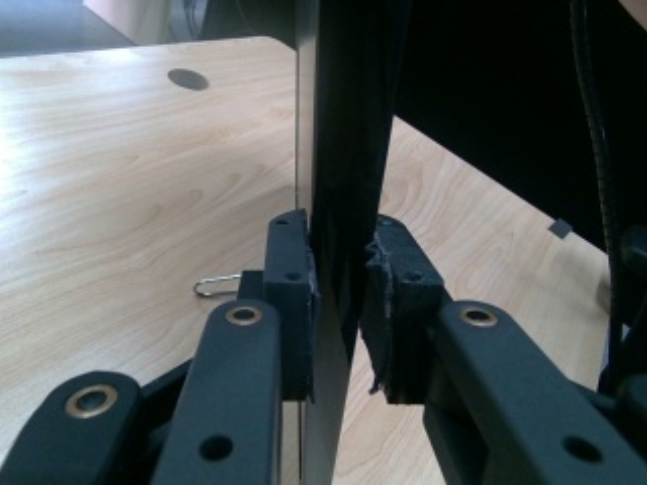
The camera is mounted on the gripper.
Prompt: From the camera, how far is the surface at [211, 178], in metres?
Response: ~0.388 metres

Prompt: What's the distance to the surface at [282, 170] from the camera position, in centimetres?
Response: ~43.9 centimetres

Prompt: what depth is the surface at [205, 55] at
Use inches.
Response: ~22.4 inches

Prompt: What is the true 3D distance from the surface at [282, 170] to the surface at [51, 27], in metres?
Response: ~1.781 metres

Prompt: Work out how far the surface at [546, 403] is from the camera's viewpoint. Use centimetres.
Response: ~5.7 centimetres

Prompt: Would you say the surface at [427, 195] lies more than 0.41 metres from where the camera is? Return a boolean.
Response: true

